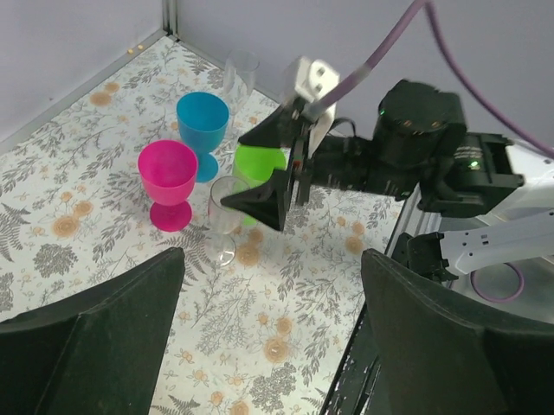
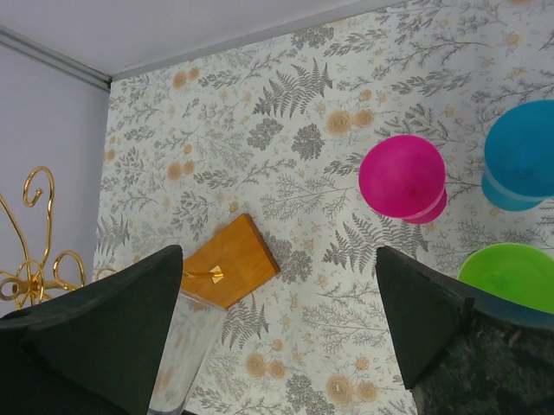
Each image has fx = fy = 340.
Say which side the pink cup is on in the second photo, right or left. right
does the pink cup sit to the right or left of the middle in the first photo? left
